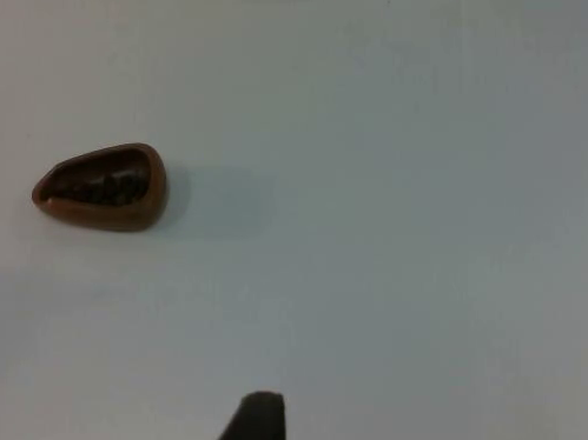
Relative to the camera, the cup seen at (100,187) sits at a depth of 52.1 cm.
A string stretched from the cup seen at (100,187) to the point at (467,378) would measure 28.5 cm.
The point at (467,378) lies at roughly 42.4 cm from the camera.
